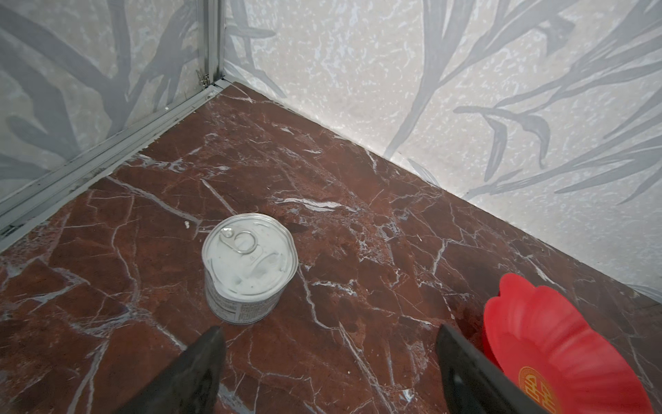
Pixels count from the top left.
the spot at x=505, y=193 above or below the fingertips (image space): above
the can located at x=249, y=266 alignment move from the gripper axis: 63 mm to the left, 37 mm down
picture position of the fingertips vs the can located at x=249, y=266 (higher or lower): lower
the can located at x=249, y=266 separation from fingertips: 113 mm
